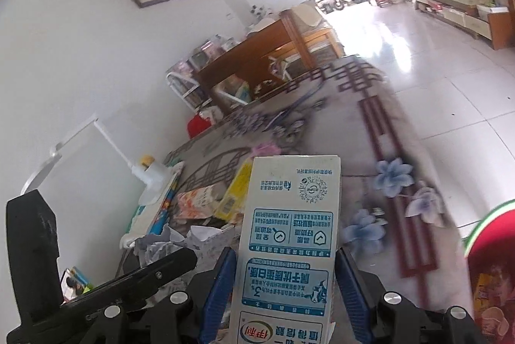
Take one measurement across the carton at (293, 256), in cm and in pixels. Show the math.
Physical size ≈ 4.9 cm
Endpoints: (238, 252), (334, 260)
Apparent size = √((334 - 238)² + (260 - 252)²) = 96 px
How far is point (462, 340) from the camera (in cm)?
4.8
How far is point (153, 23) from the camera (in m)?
1.01
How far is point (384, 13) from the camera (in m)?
2.80
